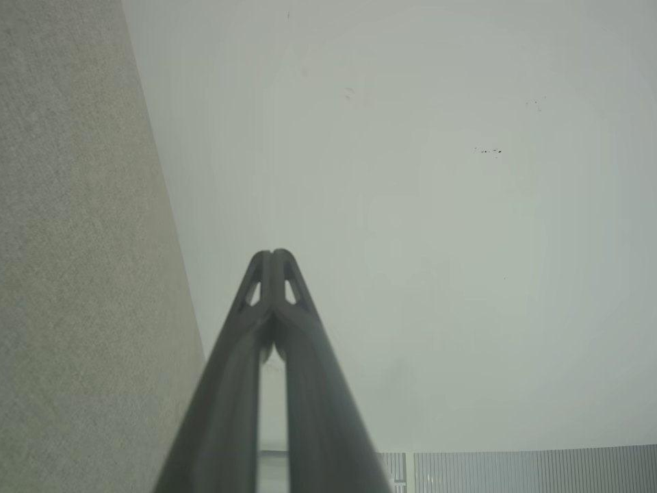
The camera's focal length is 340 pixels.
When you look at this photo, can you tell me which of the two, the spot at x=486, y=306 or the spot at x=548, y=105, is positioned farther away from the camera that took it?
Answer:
spot at x=486, y=306
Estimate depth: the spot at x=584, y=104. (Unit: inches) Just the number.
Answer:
22.3
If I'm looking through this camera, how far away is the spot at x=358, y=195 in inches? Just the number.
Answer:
25.1
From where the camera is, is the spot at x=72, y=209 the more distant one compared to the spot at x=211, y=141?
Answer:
No
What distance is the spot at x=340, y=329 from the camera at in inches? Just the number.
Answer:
33.6
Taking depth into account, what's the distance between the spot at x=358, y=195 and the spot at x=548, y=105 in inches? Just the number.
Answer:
13.1
